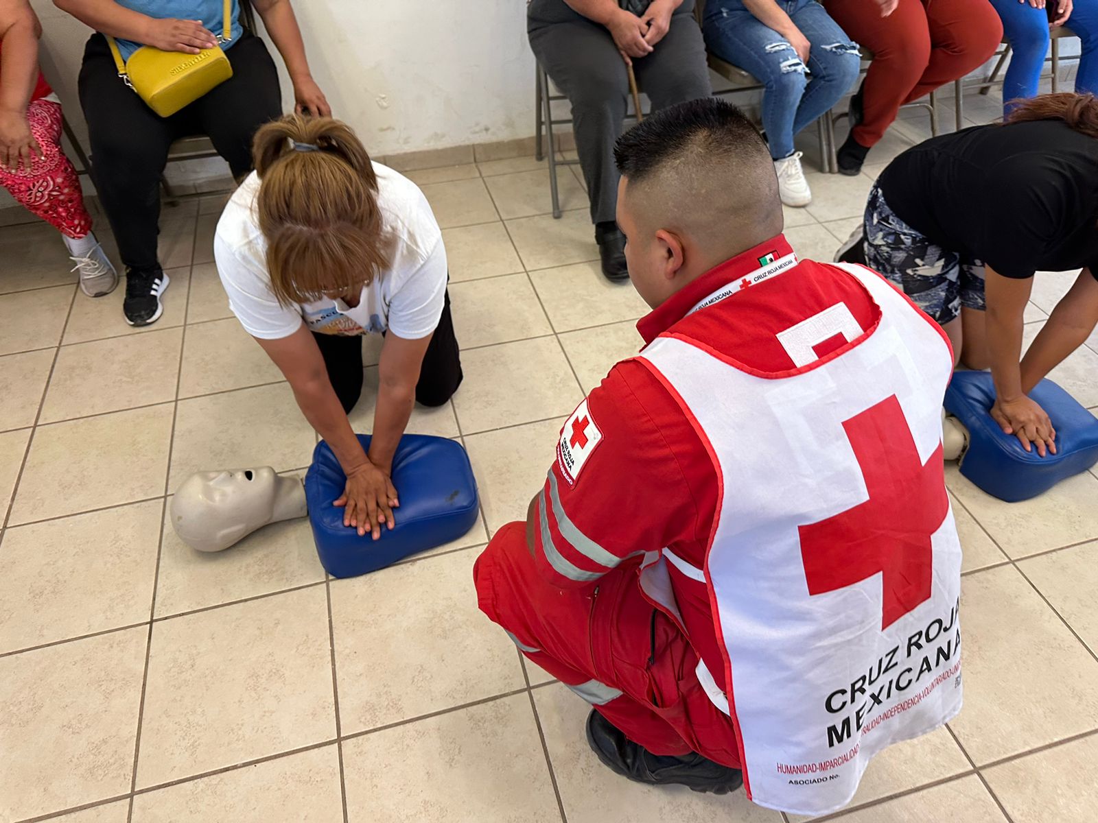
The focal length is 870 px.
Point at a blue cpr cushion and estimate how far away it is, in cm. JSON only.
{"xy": [417, 511], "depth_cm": 178.1}
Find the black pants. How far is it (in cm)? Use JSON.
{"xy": [152, 135], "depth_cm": 239.3}
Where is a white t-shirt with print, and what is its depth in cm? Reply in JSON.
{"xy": [378, 300], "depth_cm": 168.5}
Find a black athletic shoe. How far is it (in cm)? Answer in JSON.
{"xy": [657, 764], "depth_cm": 147.3}
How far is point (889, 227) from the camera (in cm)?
198.1
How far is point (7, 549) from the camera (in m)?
1.908
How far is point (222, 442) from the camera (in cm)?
213.5
